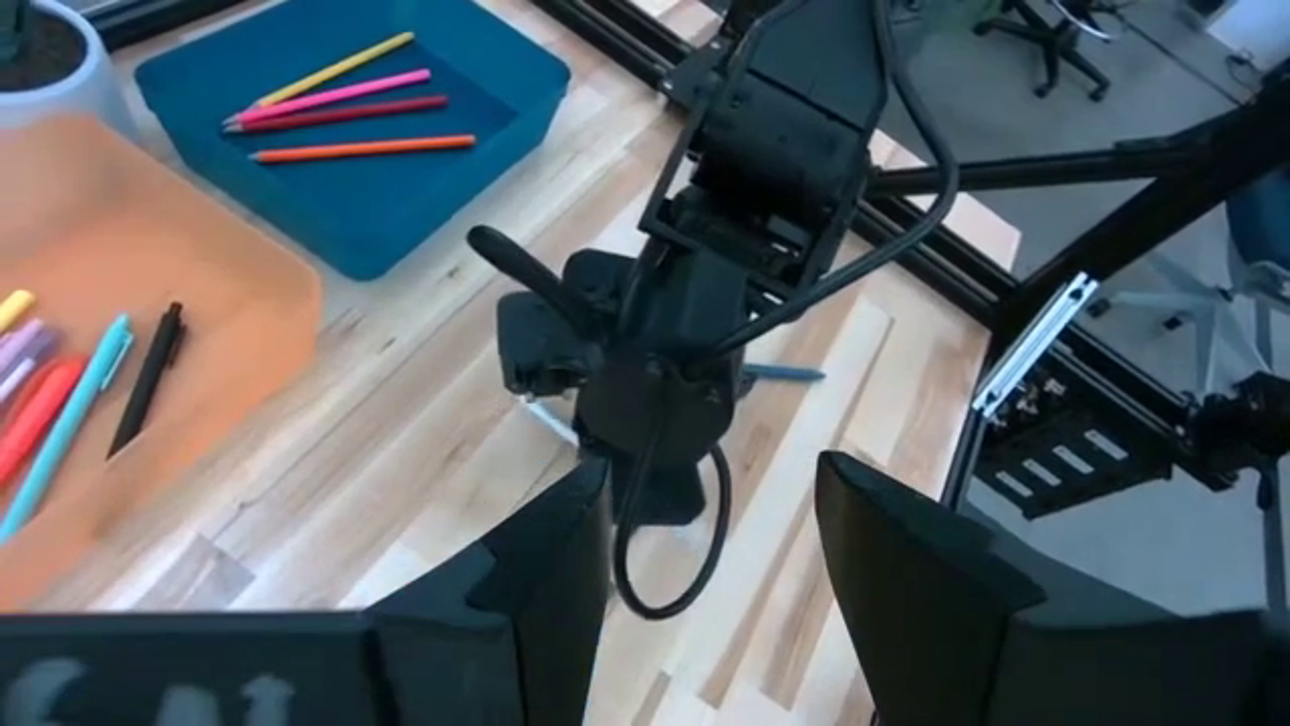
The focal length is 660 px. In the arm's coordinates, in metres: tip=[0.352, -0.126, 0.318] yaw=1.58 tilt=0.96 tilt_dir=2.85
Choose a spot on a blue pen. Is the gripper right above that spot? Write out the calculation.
Blue pen: pixel (113, 343)
Going straight down, the gripper lands at: (450, 684)
Gap right in the picture ≈ -0.220 m
Gap up in the picture ≈ 0.171 m
Picture right, in the arm's axes = (cos(yaw), sin(yaw)) = (cos(1.58), sin(1.58)) = (-0.009, 1.000)
Picture up, in the arm's axes = (-sin(yaw), cos(yaw)) = (-1.000, -0.009)
Move = gap right × picture right + gap up × picture up = -0.220 × (-0.009, 1.000) + 0.171 × (-1.000, -0.009) = (-0.169, -0.222) m
New position = tip + move = (0.352, -0.126) + (-0.169, -0.222) = (0.183, -0.348) m
Length of the move = √((-0.169)² + (-0.222)²) = 0.279 m
Lined up (within 0.02 m)? 0.279 ≥ 0.02, so no
